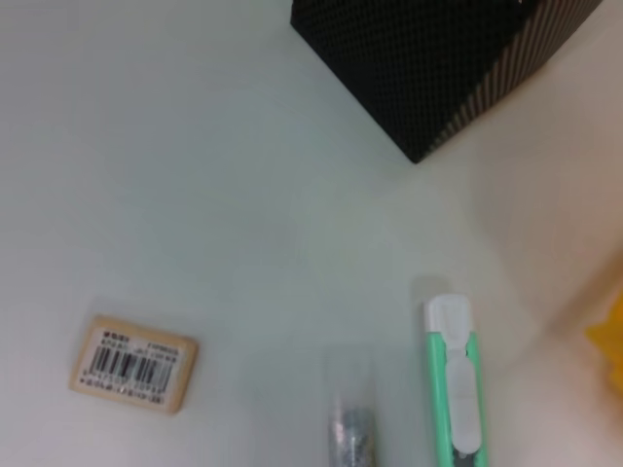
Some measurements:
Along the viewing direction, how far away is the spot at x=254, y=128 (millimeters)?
207 mm
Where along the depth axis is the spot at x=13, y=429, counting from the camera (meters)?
0.174 m
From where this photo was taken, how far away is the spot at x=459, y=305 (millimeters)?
192 mm
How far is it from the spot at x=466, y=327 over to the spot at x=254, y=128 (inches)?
3.9 in
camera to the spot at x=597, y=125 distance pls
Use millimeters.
224 mm
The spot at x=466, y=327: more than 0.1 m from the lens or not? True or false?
true
